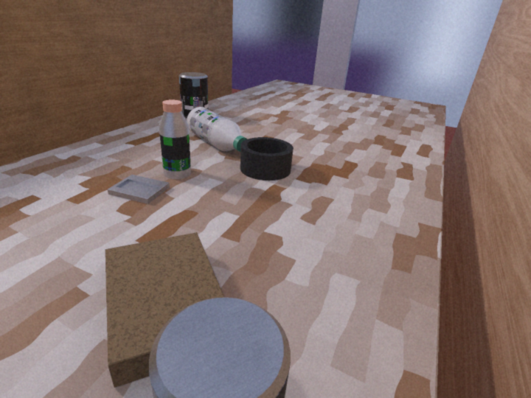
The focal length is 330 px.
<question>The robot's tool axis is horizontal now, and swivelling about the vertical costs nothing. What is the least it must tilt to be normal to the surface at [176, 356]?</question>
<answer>~90 deg</answer>
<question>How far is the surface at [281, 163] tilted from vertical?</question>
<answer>~0 deg</answer>
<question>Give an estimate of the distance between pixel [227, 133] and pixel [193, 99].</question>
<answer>~26.6 cm</answer>
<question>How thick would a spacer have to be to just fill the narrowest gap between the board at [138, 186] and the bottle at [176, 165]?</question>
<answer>~2.9 cm</answer>
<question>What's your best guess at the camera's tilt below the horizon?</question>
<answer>~30 deg</answer>
